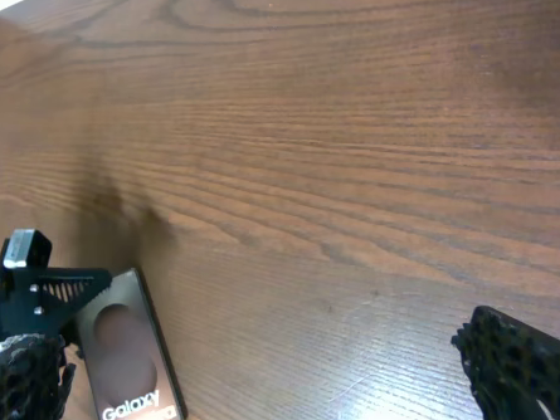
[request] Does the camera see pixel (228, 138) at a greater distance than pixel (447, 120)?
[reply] yes
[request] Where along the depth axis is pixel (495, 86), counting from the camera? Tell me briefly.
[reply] Roughly 27.8 cm from the viewpoint.
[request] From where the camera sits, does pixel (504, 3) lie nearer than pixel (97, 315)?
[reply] yes
